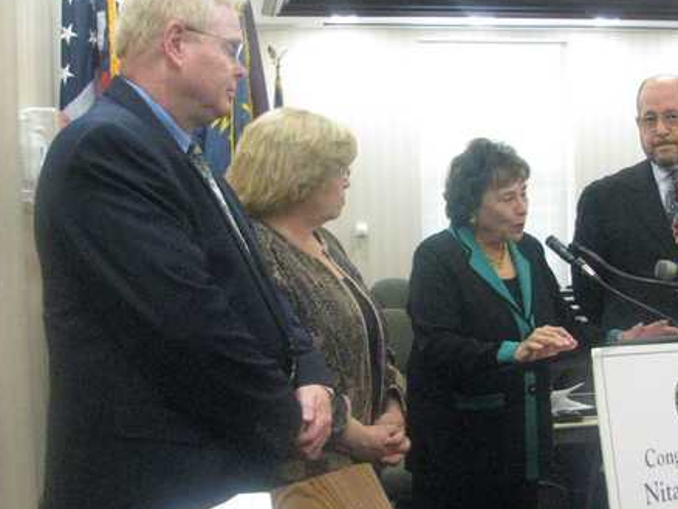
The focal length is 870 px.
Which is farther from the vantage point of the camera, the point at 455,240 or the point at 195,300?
the point at 455,240

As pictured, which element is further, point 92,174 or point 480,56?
point 480,56

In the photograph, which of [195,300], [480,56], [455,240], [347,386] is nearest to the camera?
[195,300]

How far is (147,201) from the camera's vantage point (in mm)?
1222

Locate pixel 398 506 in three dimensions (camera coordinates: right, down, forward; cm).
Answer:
(21, 88, 299)

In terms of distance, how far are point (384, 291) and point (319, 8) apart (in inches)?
88.1

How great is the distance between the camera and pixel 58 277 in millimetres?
1240

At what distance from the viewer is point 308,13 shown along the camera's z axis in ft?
19.9

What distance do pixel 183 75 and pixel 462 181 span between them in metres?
0.95

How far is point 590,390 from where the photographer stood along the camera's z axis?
111 inches

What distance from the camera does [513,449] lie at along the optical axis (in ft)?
6.60

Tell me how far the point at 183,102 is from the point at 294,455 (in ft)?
1.92

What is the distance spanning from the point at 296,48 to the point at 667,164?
4.51 metres

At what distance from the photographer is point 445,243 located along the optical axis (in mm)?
2173

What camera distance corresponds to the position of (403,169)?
257 inches

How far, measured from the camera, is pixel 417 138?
6557 millimetres

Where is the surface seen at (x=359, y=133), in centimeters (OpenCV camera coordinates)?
(16, -89, 653)

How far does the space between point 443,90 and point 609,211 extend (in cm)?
435

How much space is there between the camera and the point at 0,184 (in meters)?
1.42

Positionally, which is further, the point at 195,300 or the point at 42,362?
the point at 42,362

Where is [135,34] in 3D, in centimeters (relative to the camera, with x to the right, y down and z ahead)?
(-32, -34, 142)

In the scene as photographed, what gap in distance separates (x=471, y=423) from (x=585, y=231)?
709mm

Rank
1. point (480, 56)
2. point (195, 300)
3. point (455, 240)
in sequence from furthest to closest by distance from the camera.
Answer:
point (480, 56)
point (455, 240)
point (195, 300)
